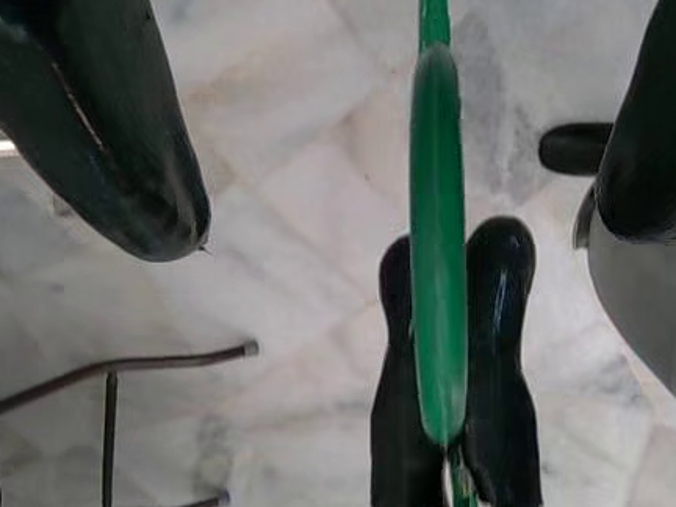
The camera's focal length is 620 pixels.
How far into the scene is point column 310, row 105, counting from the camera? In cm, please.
83.1 cm from the camera.
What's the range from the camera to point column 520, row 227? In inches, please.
That's 5.2 in.
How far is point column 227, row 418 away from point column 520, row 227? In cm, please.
~105.2 cm
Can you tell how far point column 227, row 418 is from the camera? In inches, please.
About 43.7 in from the camera.
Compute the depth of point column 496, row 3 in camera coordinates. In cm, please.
Looks like 72.2 cm.
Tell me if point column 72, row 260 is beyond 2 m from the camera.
no
